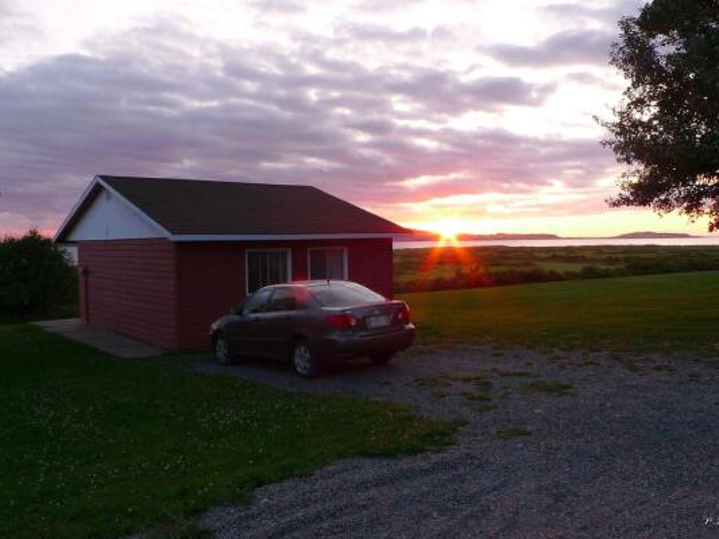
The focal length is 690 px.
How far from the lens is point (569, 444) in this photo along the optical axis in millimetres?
6969

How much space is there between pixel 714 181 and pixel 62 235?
21179 mm

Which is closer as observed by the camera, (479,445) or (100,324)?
(479,445)

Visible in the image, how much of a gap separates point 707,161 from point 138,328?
14.8 m

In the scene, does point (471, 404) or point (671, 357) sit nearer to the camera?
point (471, 404)

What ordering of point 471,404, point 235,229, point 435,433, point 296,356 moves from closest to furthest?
point 435,433
point 471,404
point 296,356
point 235,229

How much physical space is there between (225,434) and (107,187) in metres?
13.3

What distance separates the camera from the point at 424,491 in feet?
18.9

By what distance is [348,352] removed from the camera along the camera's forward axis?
11296 mm

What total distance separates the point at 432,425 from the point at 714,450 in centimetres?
293

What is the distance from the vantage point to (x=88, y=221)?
2280cm

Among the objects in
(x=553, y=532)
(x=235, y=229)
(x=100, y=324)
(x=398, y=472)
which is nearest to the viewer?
(x=553, y=532)

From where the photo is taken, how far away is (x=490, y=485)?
5.80m

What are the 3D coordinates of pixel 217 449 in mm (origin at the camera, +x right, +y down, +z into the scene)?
(-1515, 1928, 7384)

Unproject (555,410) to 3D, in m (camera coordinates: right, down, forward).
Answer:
(2.45, 1.77, 8.55)

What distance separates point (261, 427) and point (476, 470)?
303cm

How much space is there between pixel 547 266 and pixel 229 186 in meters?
36.2

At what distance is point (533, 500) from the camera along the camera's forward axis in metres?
5.40

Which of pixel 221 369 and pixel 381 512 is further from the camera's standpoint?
pixel 221 369

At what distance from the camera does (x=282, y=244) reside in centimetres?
1772

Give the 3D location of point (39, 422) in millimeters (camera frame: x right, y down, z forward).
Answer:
(-4324, 2072, 9390)

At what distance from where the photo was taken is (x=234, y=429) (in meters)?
8.27

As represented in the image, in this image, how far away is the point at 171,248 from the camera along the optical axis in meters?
16.4
